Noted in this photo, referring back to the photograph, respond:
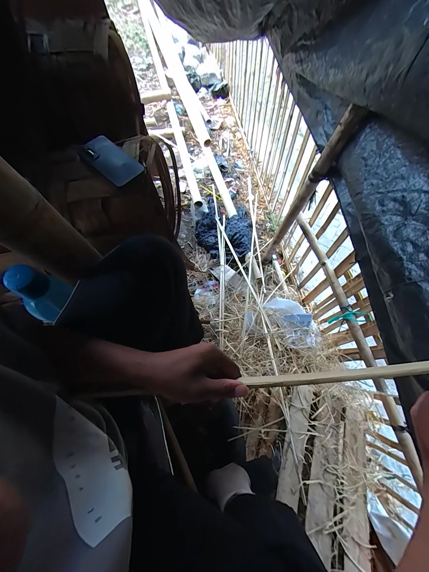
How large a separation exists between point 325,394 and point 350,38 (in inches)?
43.15

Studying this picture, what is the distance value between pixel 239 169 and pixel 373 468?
2.304 meters

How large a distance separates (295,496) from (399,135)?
1.086m

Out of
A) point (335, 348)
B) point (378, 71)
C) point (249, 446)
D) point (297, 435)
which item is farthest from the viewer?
point (335, 348)

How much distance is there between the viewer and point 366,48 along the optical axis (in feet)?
1.457

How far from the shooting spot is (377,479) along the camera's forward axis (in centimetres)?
101.8

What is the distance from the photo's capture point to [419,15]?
0.325 metres

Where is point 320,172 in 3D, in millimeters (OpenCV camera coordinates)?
(405, -433, 821)

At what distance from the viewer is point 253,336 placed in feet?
3.958

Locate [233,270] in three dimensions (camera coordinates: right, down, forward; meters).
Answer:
(0.126, -0.102, 1.426)

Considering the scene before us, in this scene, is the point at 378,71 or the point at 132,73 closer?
the point at 378,71

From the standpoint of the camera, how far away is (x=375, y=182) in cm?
57.9

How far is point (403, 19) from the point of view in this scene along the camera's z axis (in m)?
0.353

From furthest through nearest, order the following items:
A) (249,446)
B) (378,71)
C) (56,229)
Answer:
(249,446) > (378,71) > (56,229)

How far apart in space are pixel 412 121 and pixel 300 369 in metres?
1.022

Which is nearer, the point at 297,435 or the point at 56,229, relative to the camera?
the point at 56,229

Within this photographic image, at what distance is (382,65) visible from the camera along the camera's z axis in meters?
0.400

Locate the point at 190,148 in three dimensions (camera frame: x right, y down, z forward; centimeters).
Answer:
(-24.3, -138.4, 217.5)

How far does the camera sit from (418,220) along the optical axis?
466mm

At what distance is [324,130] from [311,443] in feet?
3.875

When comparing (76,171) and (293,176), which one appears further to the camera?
(293,176)

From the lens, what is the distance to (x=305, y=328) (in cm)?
119.4

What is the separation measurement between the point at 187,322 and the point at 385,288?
1.536 ft
